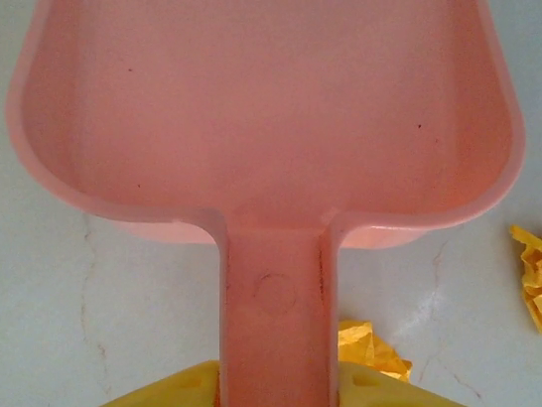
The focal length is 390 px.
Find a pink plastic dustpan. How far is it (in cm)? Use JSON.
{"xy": [277, 126], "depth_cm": 13.9}
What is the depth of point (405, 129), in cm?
13.7
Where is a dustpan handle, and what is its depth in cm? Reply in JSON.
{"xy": [277, 376], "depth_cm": 8.0}
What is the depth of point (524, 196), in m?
0.20
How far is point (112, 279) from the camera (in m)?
0.17
